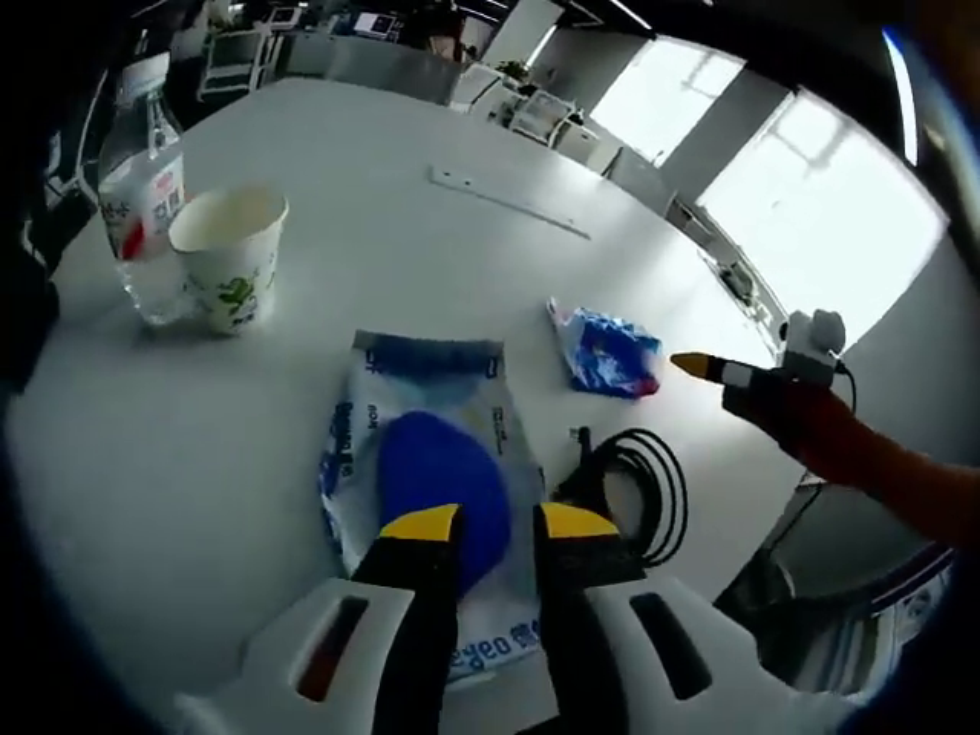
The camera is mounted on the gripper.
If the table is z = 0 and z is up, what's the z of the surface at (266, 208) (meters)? 0.071
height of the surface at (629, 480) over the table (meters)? 0.000
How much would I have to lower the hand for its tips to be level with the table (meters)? 0.065
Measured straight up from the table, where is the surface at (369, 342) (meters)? 0.021
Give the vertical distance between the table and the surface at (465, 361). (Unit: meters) 0.022
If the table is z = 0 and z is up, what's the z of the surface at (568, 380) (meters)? 0.000
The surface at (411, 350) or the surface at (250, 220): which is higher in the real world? surface at (250, 220)
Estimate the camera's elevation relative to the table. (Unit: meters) 0.182
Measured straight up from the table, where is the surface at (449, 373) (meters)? 0.015
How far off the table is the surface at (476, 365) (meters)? 0.021
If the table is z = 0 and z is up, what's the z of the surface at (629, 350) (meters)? 0.019
